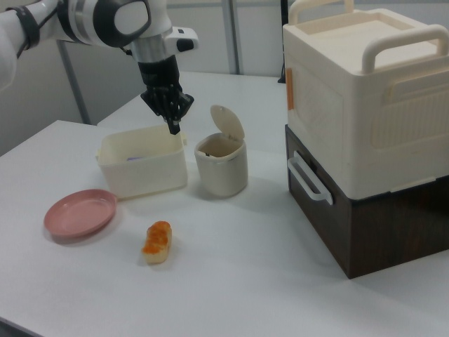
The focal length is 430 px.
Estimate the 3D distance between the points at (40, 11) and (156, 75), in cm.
22.3
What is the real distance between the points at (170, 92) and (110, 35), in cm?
19.6
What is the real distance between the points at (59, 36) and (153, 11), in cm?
17.0
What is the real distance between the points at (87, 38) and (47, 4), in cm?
8.9
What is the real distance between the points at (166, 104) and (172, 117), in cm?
3.5
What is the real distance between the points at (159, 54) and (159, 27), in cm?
4.8
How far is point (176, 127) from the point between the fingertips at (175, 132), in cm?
2.4
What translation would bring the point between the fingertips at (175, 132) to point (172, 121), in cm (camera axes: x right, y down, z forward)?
-0.4, -2.2, -2.9
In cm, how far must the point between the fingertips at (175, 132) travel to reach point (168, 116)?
4.5
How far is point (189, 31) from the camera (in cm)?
82.1
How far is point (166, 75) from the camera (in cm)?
82.4
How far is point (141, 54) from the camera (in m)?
0.791
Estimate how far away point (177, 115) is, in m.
0.885
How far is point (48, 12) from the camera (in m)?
0.714
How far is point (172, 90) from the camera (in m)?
0.852
